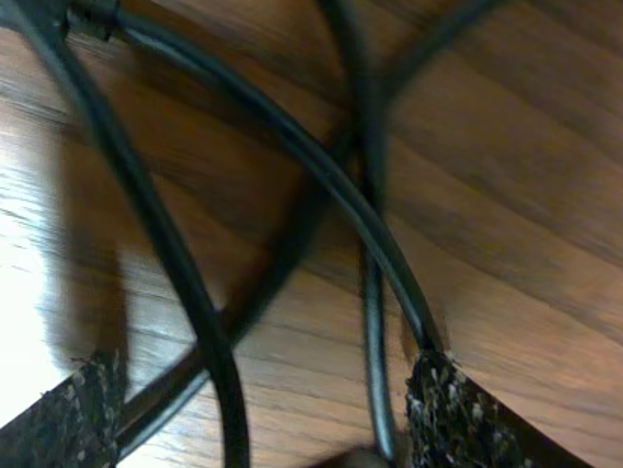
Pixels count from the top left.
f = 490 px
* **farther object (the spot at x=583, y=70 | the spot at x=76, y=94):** The spot at x=583, y=70
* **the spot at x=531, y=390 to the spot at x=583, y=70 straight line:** 0.072 metres
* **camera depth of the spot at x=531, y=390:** 0.122 metres
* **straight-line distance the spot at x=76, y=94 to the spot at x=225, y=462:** 0.082 metres
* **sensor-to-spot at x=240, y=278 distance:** 0.093 metres
